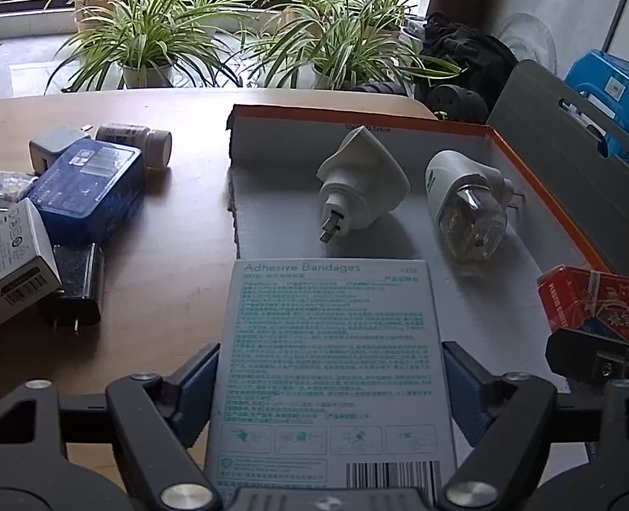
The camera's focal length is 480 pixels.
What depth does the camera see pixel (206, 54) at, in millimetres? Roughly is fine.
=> 1135 millimeters
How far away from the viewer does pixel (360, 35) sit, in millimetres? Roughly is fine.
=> 1207 millimeters
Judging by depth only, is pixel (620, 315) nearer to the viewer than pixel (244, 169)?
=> yes
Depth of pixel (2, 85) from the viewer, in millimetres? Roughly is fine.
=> 1217 millimeters
